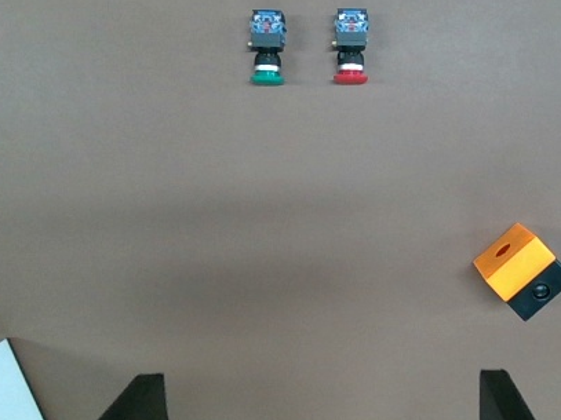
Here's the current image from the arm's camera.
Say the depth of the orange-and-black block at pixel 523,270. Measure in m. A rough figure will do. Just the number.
0.57
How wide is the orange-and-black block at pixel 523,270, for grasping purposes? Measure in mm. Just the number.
86
